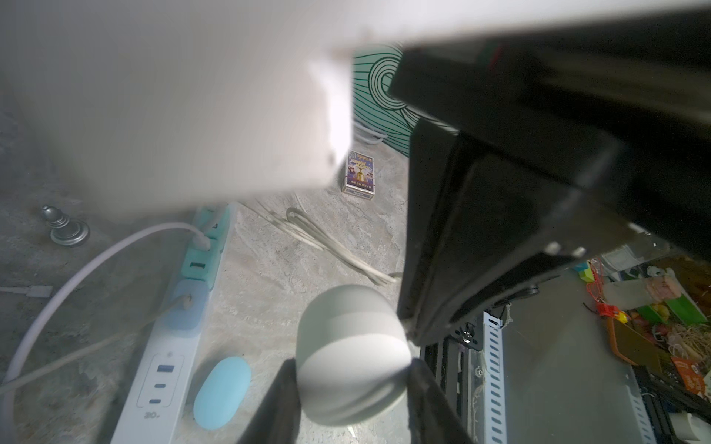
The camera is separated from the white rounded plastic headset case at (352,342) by 7.3 cm.
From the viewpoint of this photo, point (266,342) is 29.8 cm away.
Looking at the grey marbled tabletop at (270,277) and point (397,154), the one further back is point (397,154).
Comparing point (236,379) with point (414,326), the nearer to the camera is point (414,326).
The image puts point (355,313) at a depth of 7.8 cm.
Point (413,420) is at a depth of 8.4 cm.
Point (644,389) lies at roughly 52.5 cm from the camera.
